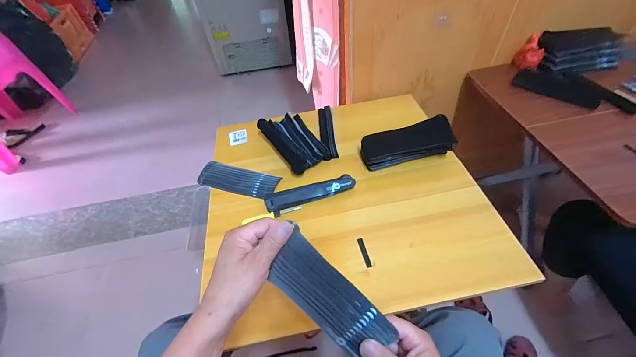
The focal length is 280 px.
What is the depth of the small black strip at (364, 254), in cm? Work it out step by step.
Opposite edges: (359, 238), (370, 267)
Actual span ≈ 6.1 cm
Span in the image = √((370 − 359)² + (267 − 238)²) = 31 px
Depth = focal length × actual span ÷ span in the image = 280 × 6.1 ÷ 31 = 55.1 cm
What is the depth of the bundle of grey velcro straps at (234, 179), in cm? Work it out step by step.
Opposite edges: (201, 171), (274, 189)
Actual span ≈ 18.2 cm
Span in the image = √((274 − 201)² + (189 − 171)²) = 75 px
Depth = focal length × actual span ÷ span in the image = 280 × 18.2 ÷ 75 = 67.9 cm
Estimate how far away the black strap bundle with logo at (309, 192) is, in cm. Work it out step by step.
Opposite edges: (266, 208), (353, 177)
Actual span ≈ 20.7 cm
Span in the image = √((353 − 266)² + (208 − 177)²) = 92 px
Depth = focal length × actual span ÷ span in the image = 280 × 20.7 ÷ 92 = 63.0 cm
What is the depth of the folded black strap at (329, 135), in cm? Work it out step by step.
Opposite edges: (323, 107), (331, 159)
Actual span ≈ 14.2 cm
Span in the image = √((331 − 323)² + (159 − 107)²) = 53 px
Depth = focal length × actual span ÷ span in the image = 280 × 14.2 ÷ 53 = 75.0 cm
